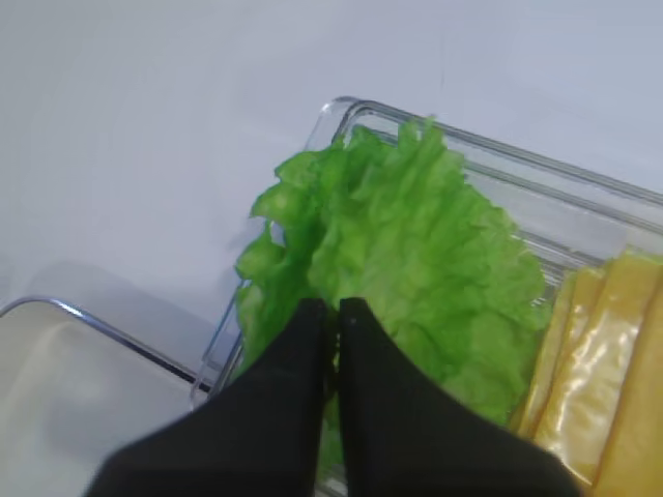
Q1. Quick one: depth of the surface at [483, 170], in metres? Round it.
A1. Approx. 0.20 metres

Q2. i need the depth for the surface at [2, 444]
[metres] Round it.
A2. Approx. 0.27 metres

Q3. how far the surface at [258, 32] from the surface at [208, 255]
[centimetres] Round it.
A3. Approx. 13 centimetres

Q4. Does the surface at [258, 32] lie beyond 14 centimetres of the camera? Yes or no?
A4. Yes

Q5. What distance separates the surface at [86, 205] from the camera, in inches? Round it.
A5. Approx. 11 inches

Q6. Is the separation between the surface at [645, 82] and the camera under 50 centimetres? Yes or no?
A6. Yes

